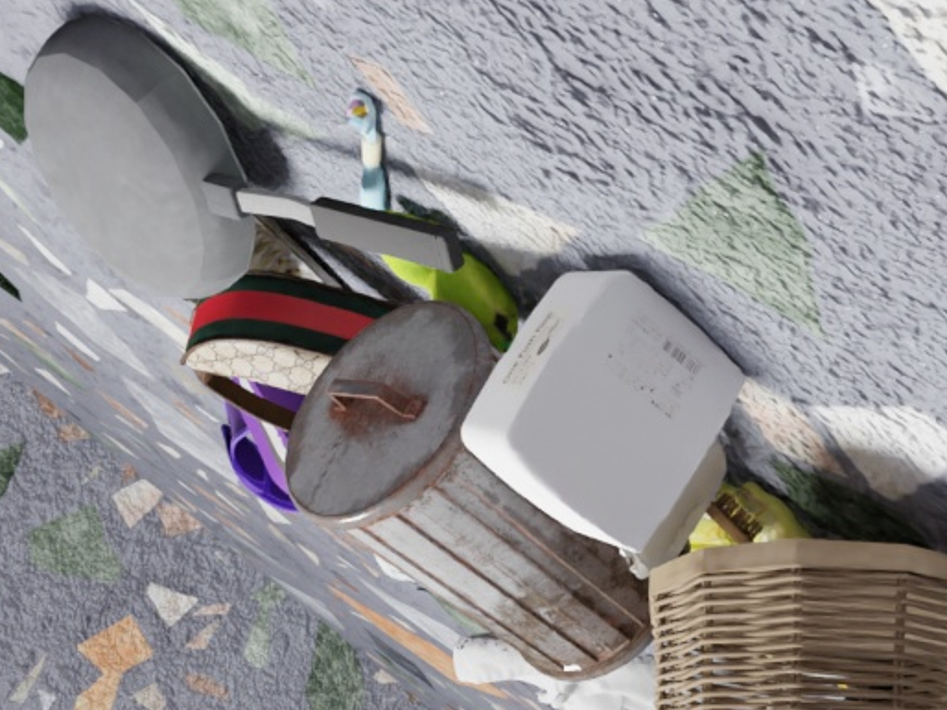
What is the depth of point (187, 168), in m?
0.906
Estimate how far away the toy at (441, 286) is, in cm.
91.1
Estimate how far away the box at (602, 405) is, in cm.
82.0
